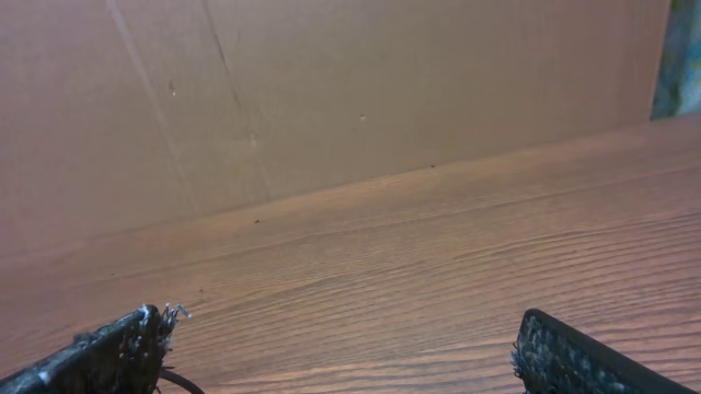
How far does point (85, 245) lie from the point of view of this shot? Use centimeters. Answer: about 67 cm
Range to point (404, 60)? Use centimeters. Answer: about 56 cm
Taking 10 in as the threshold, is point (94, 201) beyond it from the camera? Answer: yes
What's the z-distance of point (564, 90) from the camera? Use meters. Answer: about 0.58 m
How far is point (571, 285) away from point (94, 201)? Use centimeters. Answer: about 76 cm
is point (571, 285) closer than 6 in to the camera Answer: no
